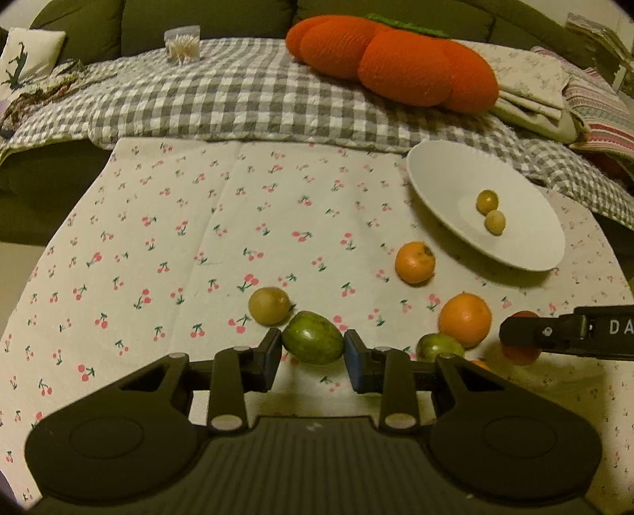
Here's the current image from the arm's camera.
How wide is the green fruit at 309,336 where the fingers would close on it?
~3.1 cm
Which one is more distant from the lens: the green fruit at 309,336 or the grey-and-white checked quilted blanket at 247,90?
the grey-and-white checked quilted blanket
Estimate how far the green fruit at 309,336 lies from the cherry-print cloth at 157,262 in the physical scene.
~16.0 cm
Along the viewing direction, how far away is the cherry-print cloth?
~22.7 cm
